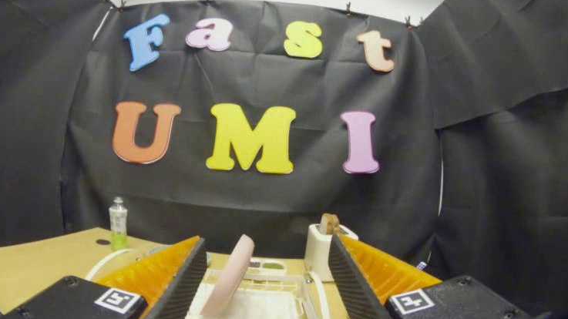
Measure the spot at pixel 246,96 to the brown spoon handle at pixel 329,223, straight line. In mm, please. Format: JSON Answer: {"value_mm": 653}
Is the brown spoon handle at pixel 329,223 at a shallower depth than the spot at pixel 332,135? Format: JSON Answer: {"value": true}
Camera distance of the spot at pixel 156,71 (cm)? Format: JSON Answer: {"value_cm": 94.5}
